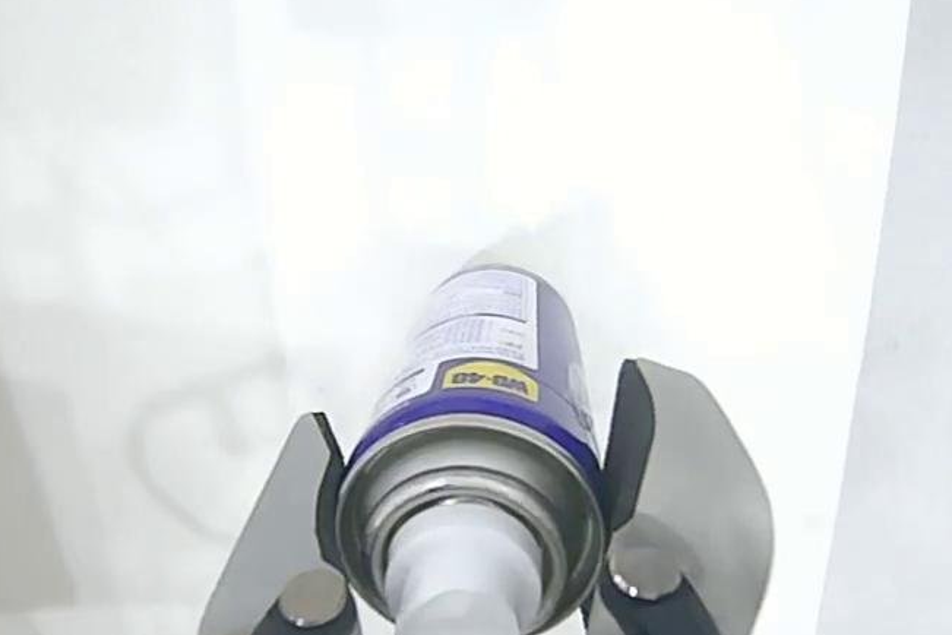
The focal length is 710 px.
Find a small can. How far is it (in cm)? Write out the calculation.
Position in the image: (484, 411)
Opposite edges: (367, 428), (599, 462)
Apparent size = sqrt((599 - 367)^2 + (462 - 428)^2) = 234 px
Real size ≈ 3.4 cm
Depth = focal length * real size / apparent size = 710 * 3.4 / 234 = 10.3 cm
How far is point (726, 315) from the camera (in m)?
0.200
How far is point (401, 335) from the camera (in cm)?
21.3
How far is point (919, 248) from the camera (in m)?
0.710
